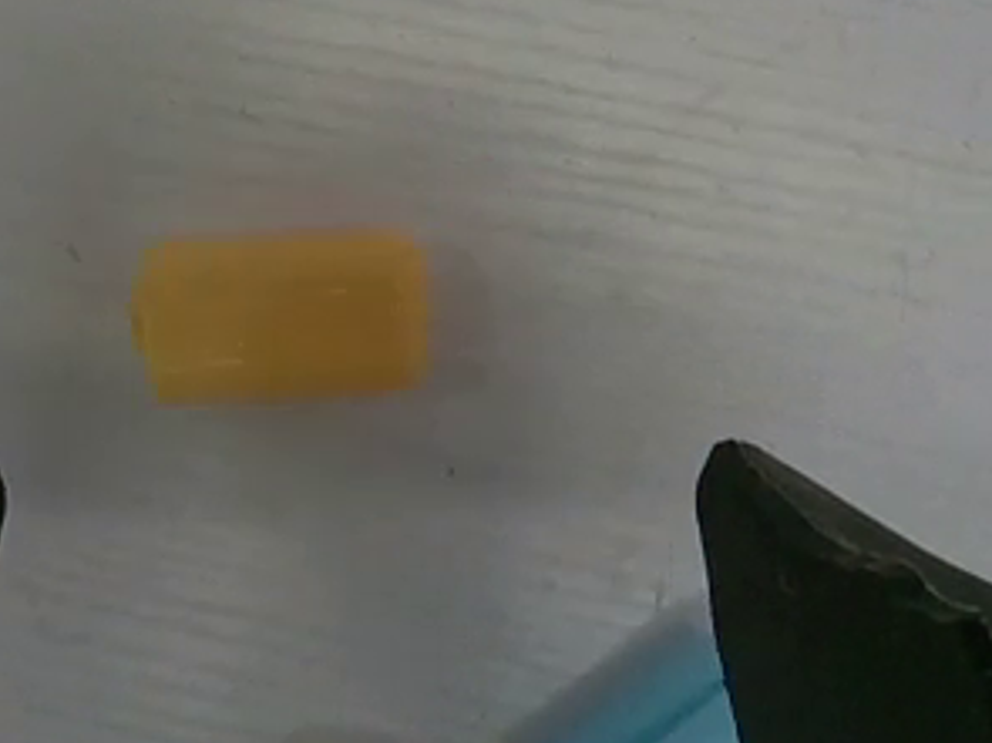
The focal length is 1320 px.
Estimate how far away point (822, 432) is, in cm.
20.5
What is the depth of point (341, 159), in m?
0.20
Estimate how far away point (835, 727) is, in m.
0.10
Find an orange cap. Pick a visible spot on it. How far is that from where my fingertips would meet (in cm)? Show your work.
Where the fingertips would meet: at (345, 469), depth ≈ 14.9 cm
Orange cap: at (307, 310), depth ≈ 18.5 cm
Ahead = object depth − fingertip depth = 18.5 − 14.9 = 3.6 cm
Right of the fingertips ≈ -0.7 cm
Down from the fingertips ≈ -1.8 cm
Total distance = √(ahead² + right² + down²) = √(3.6² + (-0.7)² + (-1.8)²) = 4.1 cm
